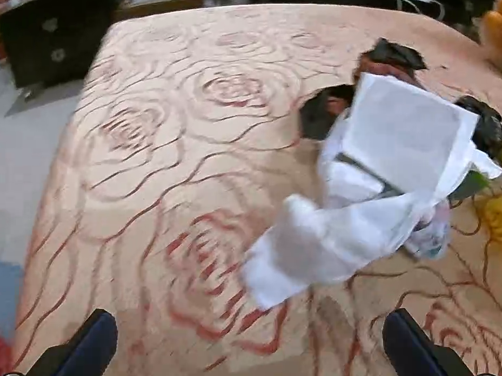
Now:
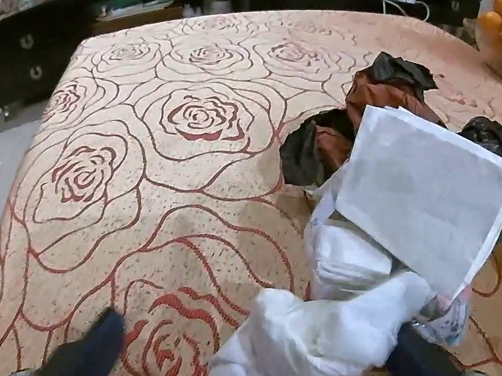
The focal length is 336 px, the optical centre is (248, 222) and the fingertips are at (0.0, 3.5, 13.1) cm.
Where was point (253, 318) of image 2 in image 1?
[279, 218]
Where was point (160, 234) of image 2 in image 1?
[199, 172]
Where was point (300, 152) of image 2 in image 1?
[313, 115]
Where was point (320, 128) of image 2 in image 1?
[330, 98]
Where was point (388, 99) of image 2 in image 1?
[384, 73]
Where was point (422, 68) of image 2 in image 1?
[413, 52]
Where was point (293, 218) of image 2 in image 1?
[307, 164]
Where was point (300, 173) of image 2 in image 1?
[314, 130]
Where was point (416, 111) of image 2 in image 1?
[405, 81]
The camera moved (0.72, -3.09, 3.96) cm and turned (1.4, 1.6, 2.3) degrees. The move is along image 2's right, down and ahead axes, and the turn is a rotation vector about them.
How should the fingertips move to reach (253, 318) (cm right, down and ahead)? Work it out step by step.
In image 1: (279, 218)
Lens distortion: small
Without the rotation = (279, 218) rotated by (-1.4, -1.6, -2.3) degrees = (270, 225)
Shift in y = 225 - 318 = -93 px
Pixels from centre = 225 - 222 = 3 px
Depth = (focal length * move down - pixels from centre * move ahead) / shift = (336 * (-3.09) - 3 * 3.96) / (-93) = (-1038.24 - 11.88) / (-93) = -1050.12 / (-93) = 11.3 cm
Right of the camera = (x - centre x) * depth / focal length = (253 - 248) * 11.3 / 336 = 0.2 cm
Down from the camera = (y - centre y) * depth / focal length = (318 - 222) * 11.3 / 336 = 3.2 cm
From the fingertips = (right, down, depth) - fingertips = (0.2, 3.2, 11.3) - (0.0, 3.5, 13.1) = (0.2, -0.3, -1.8) cm
Would closing now pinch that exact spot? yes
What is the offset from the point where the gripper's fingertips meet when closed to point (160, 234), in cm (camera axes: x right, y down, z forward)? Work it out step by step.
In image 1: (199, 172)
Lens distortion: small
Without the rotation = (199, 172) rotated by (-1.4, -1.6, -2.3) degrees = (188, 182)
Shift in y = 182 - 234 = -52 px
Pixels from centre = 182 - 222 = -40 px
Depth = (focal length * move down - pixels from centre * move ahead) / shift = (336 * (-3.09) - (-40) * 3.96) / (-52) = (-1038.24 - (-158.4)) / (-52) = -879.84 / (-52) = 16.9 cm
Right of the camera = (x - centre x) * depth / focal length = (160 - 248) * 16.9 / 336 = -4.4 cm
Down from the camera = (y - centre y) * depth / focal length = (234 - 222) * 16.9 / 336 = 0.6 cm
From the fingertips = (right, down, depth) - fingertips = (-4.4, 0.6, 16.9) - (0.0, 3.5, 13.1) = (-4.4, -2.9, 3.8) cm
Would closing now pinch that exact spot? no
